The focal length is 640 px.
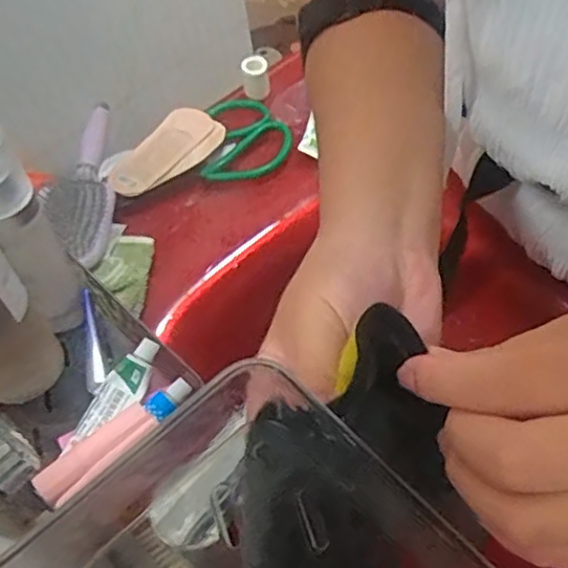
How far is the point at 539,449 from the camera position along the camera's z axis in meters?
0.174

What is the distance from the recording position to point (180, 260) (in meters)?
0.645

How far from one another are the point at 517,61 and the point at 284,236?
40.4cm

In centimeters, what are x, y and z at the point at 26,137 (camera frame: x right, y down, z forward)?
(-39.9, -22.5, 107.0)

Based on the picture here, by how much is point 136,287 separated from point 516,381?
0.463 m

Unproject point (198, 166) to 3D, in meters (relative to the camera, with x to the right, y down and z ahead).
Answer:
(-0.085, -0.117, 0.672)

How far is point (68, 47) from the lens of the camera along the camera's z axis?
1094mm

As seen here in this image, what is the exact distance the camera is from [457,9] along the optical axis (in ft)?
0.994

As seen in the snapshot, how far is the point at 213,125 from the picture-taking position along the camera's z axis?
2.305ft

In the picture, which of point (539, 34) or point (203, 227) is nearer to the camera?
point (539, 34)

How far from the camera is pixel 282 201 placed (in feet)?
2.237

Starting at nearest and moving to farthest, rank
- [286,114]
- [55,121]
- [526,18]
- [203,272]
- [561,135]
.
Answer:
[526,18], [561,135], [203,272], [286,114], [55,121]

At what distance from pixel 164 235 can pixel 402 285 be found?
1.332 ft

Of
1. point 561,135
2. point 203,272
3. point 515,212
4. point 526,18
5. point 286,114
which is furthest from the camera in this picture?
point 286,114

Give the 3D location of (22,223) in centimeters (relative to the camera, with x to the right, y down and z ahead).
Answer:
(-13.2, -3.0, 34.3)

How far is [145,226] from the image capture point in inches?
25.37

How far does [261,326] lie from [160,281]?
106 mm

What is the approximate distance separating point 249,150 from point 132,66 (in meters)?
0.600

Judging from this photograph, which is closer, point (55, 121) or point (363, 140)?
point (363, 140)

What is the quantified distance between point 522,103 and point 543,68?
0.026 m

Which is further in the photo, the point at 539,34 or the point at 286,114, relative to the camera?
the point at 286,114

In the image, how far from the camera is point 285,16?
213.3 cm

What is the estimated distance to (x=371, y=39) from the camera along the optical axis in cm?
35.2
